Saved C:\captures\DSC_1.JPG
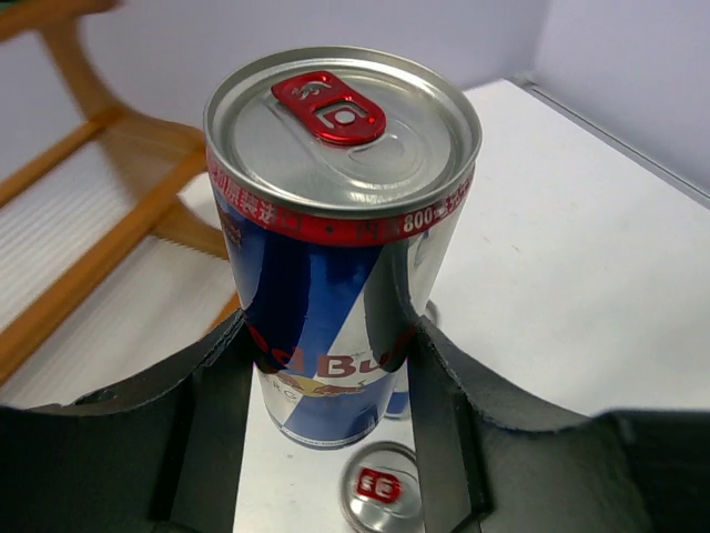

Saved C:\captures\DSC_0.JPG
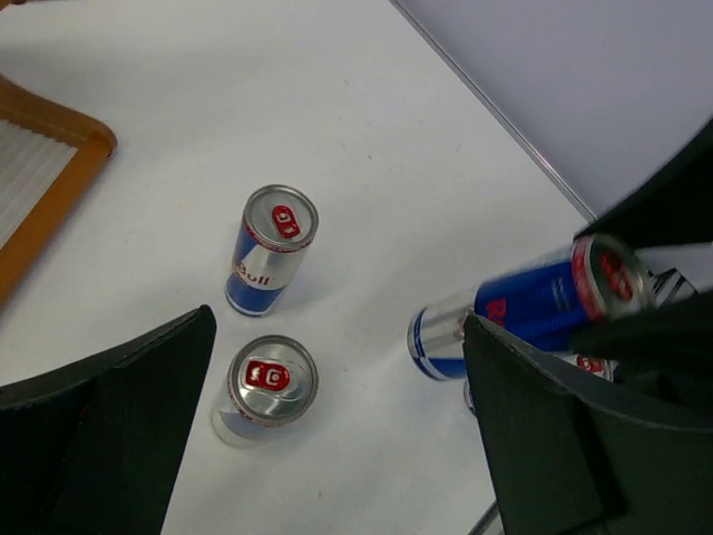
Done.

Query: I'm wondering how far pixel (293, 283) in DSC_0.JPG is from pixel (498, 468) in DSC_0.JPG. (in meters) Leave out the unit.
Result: 0.334
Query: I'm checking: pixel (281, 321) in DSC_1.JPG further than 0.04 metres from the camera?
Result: Yes
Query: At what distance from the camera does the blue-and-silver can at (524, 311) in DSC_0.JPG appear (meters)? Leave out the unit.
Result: 0.209
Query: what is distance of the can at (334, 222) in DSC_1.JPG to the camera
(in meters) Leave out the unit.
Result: 0.071
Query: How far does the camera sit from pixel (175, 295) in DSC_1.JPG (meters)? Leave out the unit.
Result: 0.484
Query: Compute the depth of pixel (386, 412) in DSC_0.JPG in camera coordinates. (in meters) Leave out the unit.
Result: 0.405
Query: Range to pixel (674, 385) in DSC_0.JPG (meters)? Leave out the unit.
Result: 0.177
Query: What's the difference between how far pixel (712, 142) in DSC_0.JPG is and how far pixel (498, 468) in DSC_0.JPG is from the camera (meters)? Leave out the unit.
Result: 0.050
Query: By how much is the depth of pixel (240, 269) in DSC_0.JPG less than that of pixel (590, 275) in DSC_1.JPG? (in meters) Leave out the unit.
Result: 0.157
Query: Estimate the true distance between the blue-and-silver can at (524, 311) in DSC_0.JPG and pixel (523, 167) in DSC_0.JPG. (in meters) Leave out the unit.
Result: 0.509
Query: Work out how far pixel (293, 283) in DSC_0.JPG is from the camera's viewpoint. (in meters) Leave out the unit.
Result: 0.430
